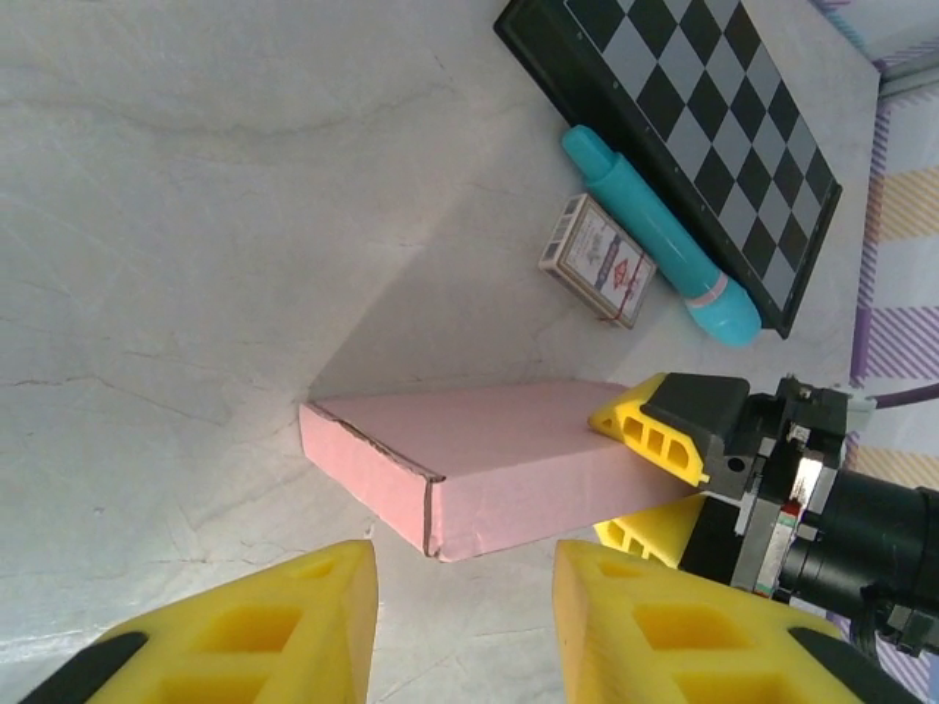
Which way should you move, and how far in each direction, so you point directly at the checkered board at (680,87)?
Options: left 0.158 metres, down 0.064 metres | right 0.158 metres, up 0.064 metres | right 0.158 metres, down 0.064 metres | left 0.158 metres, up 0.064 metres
right 0.158 metres, up 0.064 metres
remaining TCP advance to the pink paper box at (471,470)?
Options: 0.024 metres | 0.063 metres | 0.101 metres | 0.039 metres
0.101 metres
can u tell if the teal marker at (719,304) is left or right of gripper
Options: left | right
right
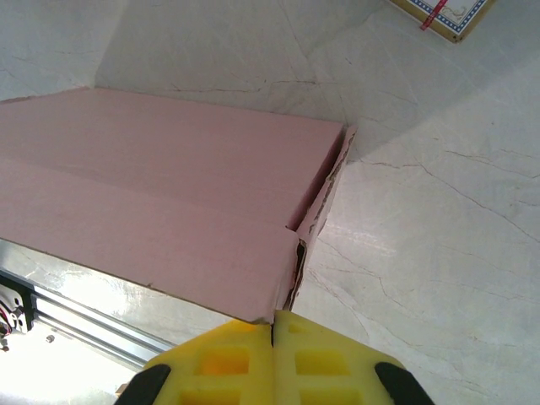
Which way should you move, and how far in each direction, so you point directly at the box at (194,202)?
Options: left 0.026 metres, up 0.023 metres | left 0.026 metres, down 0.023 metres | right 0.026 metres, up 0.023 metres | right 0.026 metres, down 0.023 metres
left 0.026 metres, up 0.023 metres
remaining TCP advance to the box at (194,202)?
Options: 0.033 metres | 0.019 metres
0.033 metres
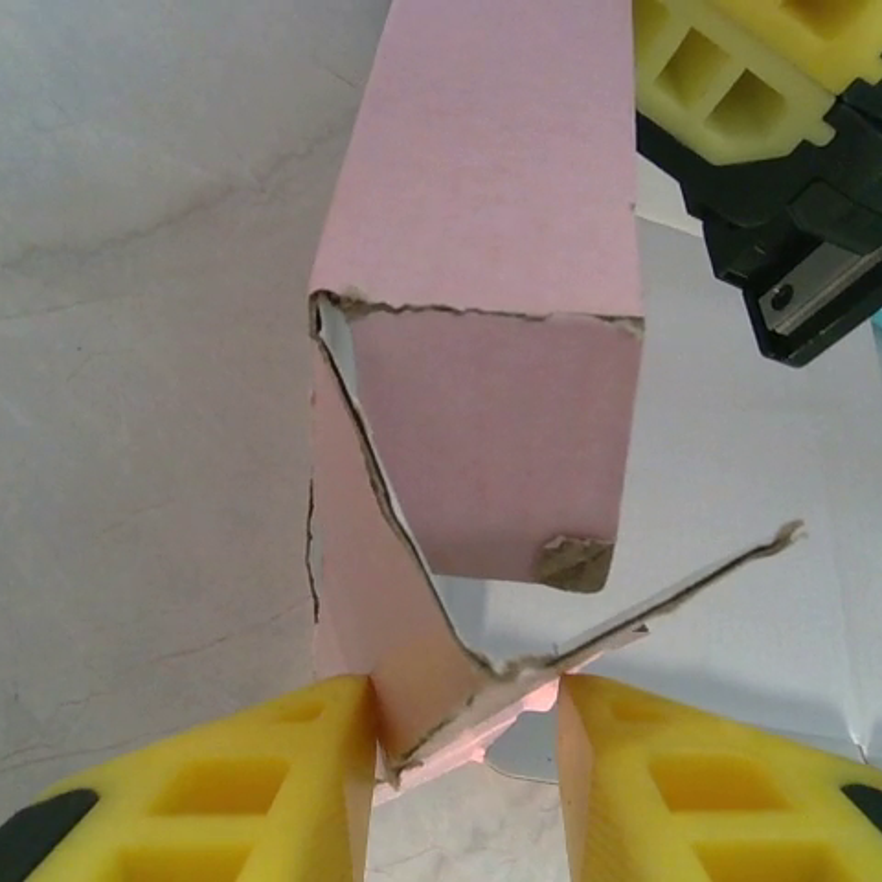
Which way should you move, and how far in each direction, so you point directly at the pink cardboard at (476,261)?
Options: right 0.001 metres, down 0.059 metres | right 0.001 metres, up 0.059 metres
right 0.001 metres, up 0.059 metres
